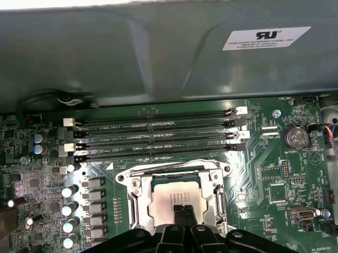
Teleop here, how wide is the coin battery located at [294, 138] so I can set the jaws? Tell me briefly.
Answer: The coin battery located at [294, 138]: about 0.9 in.
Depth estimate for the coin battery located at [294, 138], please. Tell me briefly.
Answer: Depth: 7.3 in.
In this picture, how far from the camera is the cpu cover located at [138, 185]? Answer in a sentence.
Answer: I'd estimate 7.0 in.
